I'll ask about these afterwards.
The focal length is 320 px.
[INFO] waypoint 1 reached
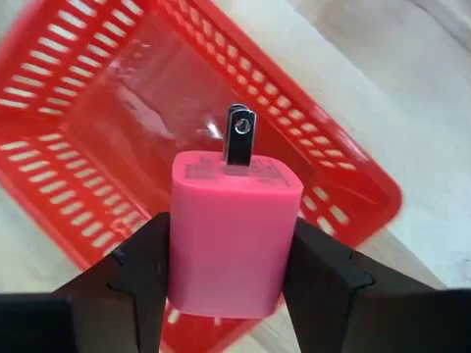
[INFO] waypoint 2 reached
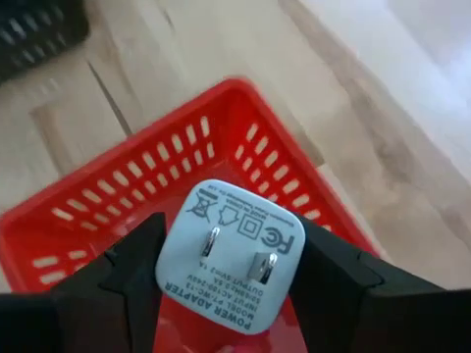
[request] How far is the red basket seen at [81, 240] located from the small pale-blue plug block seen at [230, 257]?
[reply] Going straight from the red basket seen at [81, 240] to the small pale-blue plug block seen at [230, 257] covers 10.1cm.
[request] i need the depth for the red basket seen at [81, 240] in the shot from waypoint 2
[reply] The red basket seen at [81, 240] in the shot from waypoint 2 appears at a camera distance of 15.8cm.
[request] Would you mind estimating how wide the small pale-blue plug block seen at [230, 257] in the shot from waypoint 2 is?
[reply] Measured across, the small pale-blue plug block seen at [230, 257] in the shot from waypoint 2 comes to 3.4cm.
